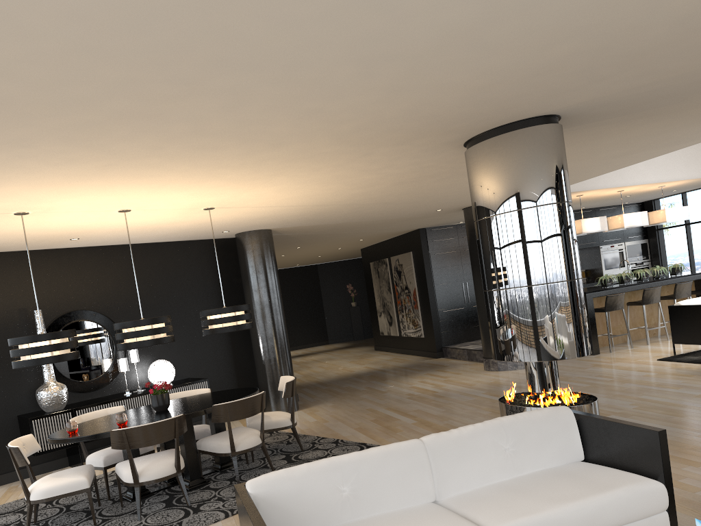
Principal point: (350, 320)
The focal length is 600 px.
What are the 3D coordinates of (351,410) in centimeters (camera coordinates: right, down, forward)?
(1, 126, 847)

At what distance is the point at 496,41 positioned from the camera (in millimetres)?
2921

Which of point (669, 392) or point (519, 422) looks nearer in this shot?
point (519, 422)

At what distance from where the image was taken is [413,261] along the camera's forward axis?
13.0m

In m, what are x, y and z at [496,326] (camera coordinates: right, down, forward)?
(1.21, 0.04, 4.99)

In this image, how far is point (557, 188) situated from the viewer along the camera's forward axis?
4.54 m

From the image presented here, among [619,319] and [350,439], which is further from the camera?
[619,319]

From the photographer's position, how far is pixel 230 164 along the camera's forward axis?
4585 mm

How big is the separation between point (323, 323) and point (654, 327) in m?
11.7

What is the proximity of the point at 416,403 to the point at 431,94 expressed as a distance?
5.35m

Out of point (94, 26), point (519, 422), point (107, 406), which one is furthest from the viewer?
point (107, 406)

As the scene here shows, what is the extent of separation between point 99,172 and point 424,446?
295 centimetres

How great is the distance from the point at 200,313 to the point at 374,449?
3.62m

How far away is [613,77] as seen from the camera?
380cm

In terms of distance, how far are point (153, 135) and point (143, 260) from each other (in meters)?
5.06

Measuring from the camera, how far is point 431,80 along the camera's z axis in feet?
11.0

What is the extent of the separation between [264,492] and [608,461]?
1884 millimetres

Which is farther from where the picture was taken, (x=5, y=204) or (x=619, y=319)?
(x=619, y=319)

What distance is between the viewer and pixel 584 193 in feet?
34.4

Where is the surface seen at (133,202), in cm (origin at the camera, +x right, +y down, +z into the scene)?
(-197, -108, 549)

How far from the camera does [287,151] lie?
4445 mm

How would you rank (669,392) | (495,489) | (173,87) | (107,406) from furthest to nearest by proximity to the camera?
(107,406) > (669,392) > (495,489) > (173,87)

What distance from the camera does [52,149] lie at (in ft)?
11.8
